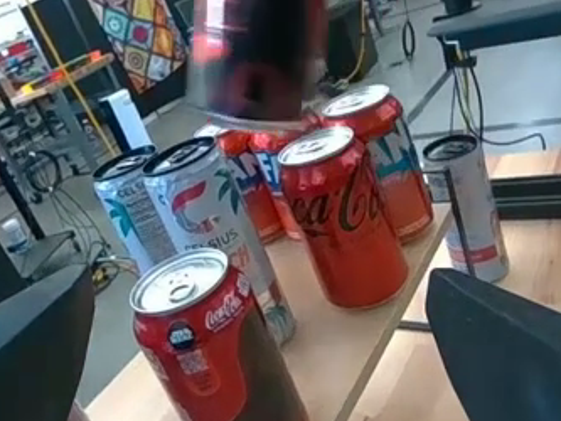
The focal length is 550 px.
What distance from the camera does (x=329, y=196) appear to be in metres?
0.37

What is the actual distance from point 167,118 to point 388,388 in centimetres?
517.4

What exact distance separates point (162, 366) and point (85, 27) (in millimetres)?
5529

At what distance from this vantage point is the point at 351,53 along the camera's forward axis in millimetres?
4465

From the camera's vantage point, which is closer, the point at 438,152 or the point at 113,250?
the point at 438,152

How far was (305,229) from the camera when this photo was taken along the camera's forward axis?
0.39 m

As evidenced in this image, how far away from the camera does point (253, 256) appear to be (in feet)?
1.22

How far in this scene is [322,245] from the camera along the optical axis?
389 mm

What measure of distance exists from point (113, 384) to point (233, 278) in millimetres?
218

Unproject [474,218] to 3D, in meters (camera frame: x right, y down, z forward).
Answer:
(0.192, 0.007, 0.578)

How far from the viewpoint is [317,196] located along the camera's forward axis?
0.37 meters

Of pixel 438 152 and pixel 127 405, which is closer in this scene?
pixel 127 405

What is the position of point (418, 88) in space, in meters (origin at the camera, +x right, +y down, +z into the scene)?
(0.912, -0.822, 3.779)

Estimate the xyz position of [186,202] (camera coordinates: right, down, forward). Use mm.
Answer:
(-60, -5, 340)

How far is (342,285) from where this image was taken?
1.315 feet

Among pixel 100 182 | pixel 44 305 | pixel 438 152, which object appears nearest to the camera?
pixel 44 305

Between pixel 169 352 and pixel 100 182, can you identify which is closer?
pixel 169 352

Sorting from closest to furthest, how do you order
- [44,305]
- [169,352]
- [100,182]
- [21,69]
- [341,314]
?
[44,305]
[169,352]
[100,182]
[341,314]
[21,69]

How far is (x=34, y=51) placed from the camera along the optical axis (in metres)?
4.90

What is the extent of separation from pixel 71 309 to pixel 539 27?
105.4 centimetres

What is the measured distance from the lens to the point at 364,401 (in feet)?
1.74

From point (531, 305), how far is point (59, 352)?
2.98 inches

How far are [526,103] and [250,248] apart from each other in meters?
3.11
